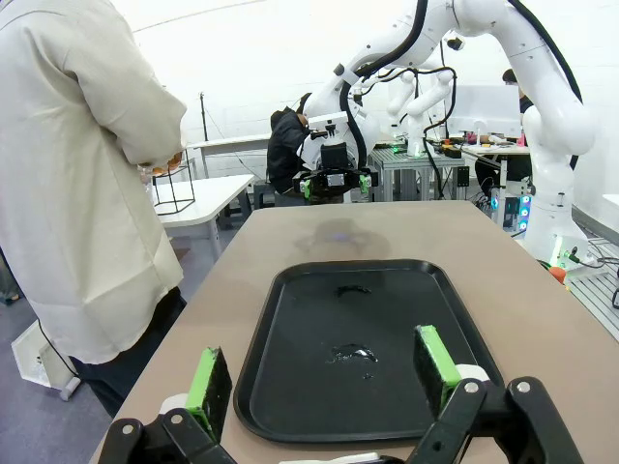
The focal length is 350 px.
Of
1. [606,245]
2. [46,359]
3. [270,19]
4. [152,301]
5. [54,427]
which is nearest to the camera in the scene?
[152,301]

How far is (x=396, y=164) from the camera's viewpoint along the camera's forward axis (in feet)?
7.706

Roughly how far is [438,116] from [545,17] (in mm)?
2071

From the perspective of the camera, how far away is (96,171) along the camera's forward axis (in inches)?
15.24

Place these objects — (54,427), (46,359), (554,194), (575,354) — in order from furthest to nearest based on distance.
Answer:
(46,359) > (54,427) > (554,194) > (575,354)

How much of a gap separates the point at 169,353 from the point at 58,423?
1.322m

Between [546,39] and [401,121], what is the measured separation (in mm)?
2431

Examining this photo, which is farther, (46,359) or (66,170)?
(46,359)

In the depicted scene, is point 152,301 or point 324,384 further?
point 152,301

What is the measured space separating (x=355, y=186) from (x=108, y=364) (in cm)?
51.0

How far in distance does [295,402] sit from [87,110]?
43.1 centimetres

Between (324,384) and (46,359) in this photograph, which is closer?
(324,384)

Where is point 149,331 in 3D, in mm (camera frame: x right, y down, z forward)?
(-265, 126, 497)

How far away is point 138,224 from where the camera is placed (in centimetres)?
45.6

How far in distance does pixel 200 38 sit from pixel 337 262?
4.058 metres

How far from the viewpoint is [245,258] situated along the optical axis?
2.137ft

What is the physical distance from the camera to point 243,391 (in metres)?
0.331

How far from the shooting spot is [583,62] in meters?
2.219

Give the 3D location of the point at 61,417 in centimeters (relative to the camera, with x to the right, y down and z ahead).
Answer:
(-113.5, 73.4, 112.0)

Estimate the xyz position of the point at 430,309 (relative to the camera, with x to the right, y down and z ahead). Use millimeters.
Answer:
(154, 80, 454)

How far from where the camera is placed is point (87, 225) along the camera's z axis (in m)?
0.386

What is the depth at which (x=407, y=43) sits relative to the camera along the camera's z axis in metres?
0.585

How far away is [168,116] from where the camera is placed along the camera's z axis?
0.422 metres
